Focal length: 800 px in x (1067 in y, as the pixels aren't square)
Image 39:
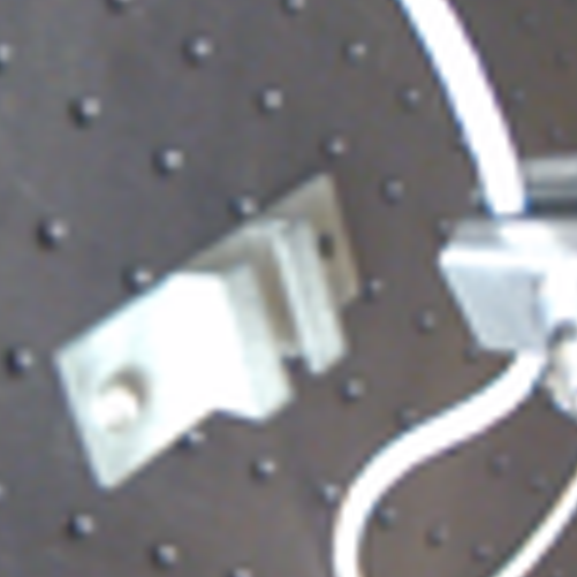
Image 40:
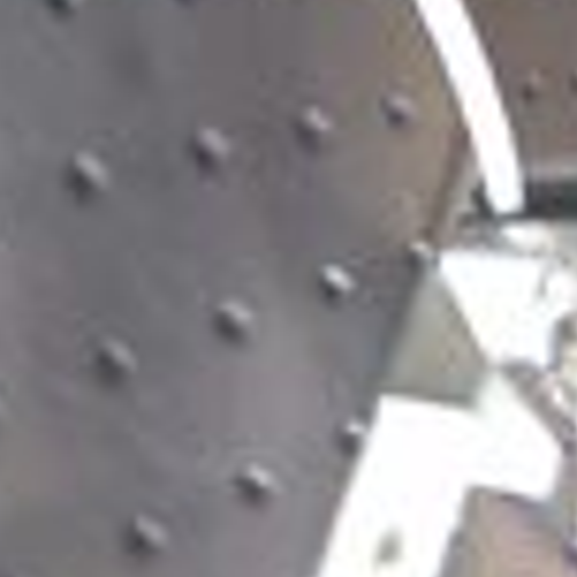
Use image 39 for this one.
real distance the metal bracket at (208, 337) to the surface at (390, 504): 9cm
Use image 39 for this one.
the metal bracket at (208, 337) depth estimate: 20cm
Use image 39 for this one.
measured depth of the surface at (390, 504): 25cm
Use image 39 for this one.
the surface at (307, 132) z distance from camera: 23cm
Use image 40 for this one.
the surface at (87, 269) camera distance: 13cm
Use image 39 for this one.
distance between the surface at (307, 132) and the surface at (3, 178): 9cm
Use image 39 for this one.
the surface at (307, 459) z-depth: 23cm
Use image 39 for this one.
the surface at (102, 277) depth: 20cm
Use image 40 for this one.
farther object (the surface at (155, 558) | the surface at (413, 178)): the surface at (413, 178)
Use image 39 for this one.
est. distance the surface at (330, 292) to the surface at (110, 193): 7cm
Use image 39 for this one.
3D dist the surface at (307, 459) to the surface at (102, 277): 8cm
